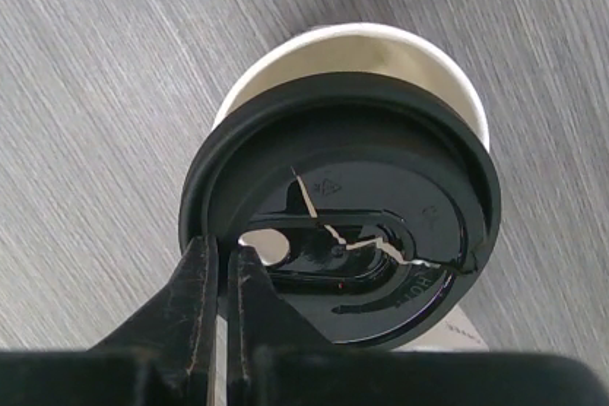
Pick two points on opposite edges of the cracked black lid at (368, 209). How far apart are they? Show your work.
Actual size ≈ 7.6 cm
Endpoints: (227, 120), (475, 276)
Size in pixels = √((475 − 227)² + (276 − 120)²) = 293 px
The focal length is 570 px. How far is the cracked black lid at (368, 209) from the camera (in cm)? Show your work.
Depth = focal length × actual size ÷ size in pixels = 570 × 7.6 ÷ 293 = 14.8 cm
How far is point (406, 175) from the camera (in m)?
0.135
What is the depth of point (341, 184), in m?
0.136
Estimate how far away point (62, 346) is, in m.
0.361
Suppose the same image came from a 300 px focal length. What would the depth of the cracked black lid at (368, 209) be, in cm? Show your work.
Depth = focal length × actual size ÷ size in pixels = 300 × 7.6 ÷ 293 = 7.8 cm
